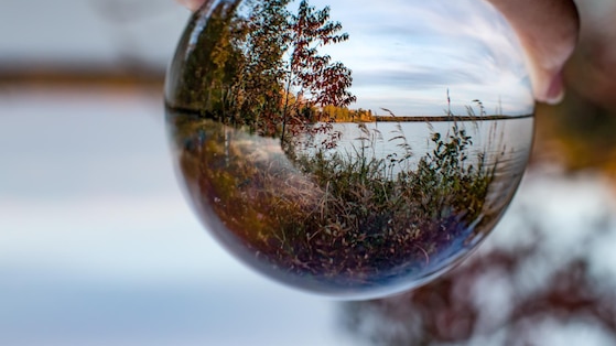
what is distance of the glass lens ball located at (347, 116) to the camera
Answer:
24 centimetres
